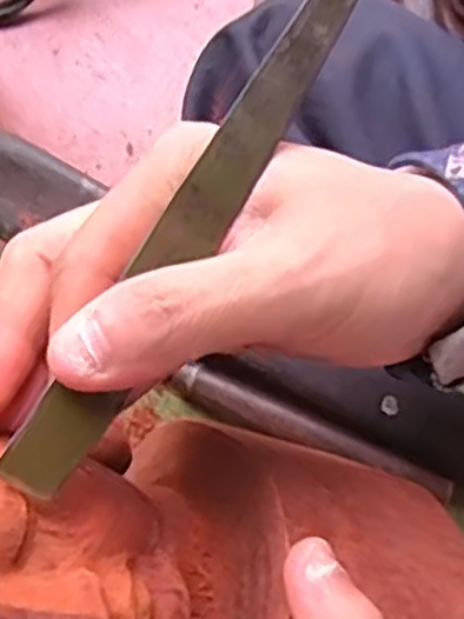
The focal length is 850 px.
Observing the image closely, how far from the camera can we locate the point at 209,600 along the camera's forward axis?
23.3 cm

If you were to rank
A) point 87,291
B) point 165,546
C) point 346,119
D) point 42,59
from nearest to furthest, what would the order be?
point 87,291, point 165,546, point 346,119, point 42,59

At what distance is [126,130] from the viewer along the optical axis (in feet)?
2.115

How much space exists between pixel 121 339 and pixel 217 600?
91mm

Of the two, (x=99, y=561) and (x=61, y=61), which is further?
(x=61, y=61)

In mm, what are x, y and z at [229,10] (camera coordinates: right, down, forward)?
(-2, -235, 667)

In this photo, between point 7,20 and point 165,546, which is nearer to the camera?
point 165,546

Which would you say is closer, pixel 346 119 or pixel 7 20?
pixel 346 119

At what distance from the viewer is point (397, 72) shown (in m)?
0.400

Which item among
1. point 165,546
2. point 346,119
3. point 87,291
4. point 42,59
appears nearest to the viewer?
point 87,291

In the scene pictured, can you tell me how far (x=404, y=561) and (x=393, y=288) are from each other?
0.087 metres

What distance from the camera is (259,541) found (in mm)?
228

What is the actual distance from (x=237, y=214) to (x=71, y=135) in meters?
0.473

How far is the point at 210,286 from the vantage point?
0.601 feet

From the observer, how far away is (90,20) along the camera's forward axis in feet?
2.182

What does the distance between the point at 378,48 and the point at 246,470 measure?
0.797 ft

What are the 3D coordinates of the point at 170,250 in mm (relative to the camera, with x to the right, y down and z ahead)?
(-14, -14, 200)

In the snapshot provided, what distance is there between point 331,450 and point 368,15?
215 millimetres

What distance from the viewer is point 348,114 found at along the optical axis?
398 mm

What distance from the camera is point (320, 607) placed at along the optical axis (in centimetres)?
20.2

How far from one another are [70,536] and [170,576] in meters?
0.032

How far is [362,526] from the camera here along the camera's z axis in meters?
0.238

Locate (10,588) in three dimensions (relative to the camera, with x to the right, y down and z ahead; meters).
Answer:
(-0.047, 0.059, 0.182)
